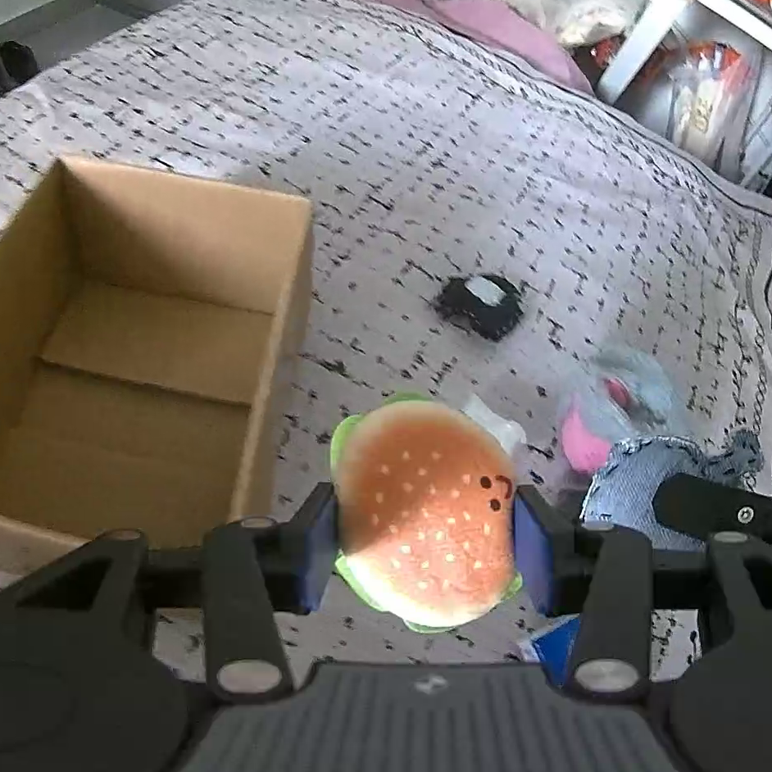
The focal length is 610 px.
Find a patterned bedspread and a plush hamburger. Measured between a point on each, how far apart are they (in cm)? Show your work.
Patterned bedspread: at (437, 159), depth ≈ 52.9 cm
Plush hamburger: at (424, 480), depth ≈ 13.5 cm
Gap in the image plane ≈ 20.3 cm
Depth gap = 52.9 - 13.5 = 39.4 cm
Total distance = sqrt(gap in the image plane^2 + depth gap^2) = sqrt(20.3^2 + 39.4^2) = 44.3 cm
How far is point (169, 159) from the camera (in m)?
0.422
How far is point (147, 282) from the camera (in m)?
0.339
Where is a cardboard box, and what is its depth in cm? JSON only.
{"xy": [105, 380], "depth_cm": 30.3}
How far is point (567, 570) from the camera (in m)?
0.094
